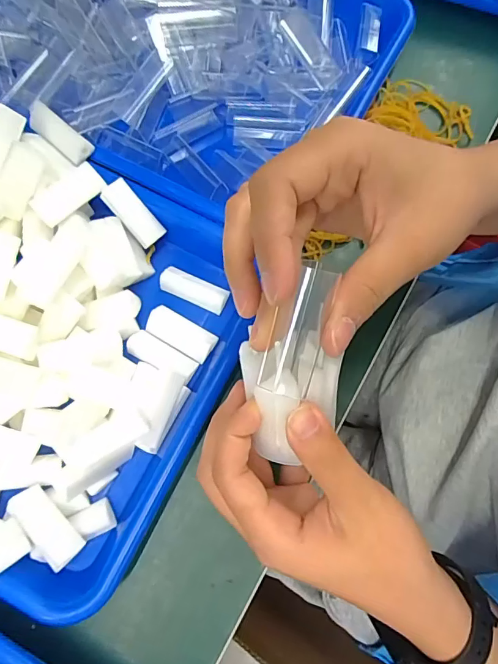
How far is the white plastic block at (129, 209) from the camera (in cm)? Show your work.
Endpoints: (107, 185), (156, 242)
Physical size ≈ 5.1 cm
Apparent size = √((156 - 107)² + (242 - 185)²) = 75 px
Focal length ≈ 440 px
Distance = focal length · physical size / apparent size = 440 · 5.1 / 75 = 29.9 cm
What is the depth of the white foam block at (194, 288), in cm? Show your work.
Endpoints: (159, 276), (225, 305)
Physical size ≈ 4.9 cm
Apparent size = √((225 - 159)² + (305 - 276)²) = 72 px
Distance = focal length · physical size / apparent size = 440 · 4.9 / 72 = 29.9 cm
